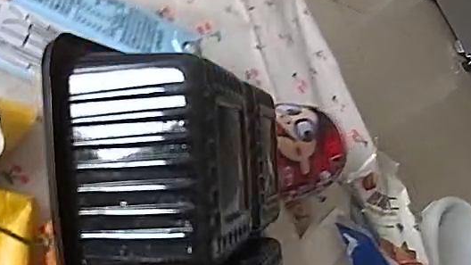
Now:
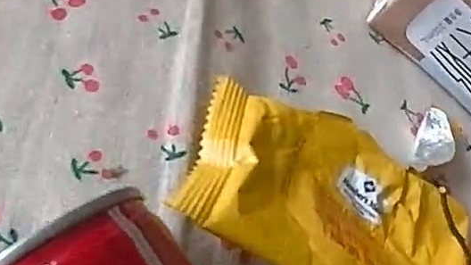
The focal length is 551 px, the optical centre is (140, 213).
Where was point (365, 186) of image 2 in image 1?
out of view
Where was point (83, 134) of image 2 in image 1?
out of view
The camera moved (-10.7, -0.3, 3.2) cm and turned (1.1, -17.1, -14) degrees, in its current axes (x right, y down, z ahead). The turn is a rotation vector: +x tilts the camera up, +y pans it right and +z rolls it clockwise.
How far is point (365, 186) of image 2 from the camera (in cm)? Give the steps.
Same point in image 1: out of view, so can't triangulate
Estimated depth ≈ 17.5 cm
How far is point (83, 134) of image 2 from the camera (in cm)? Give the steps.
Same point in image 1: out of view, so can't triangulate
Estimated depth ≈ 16.0 cm
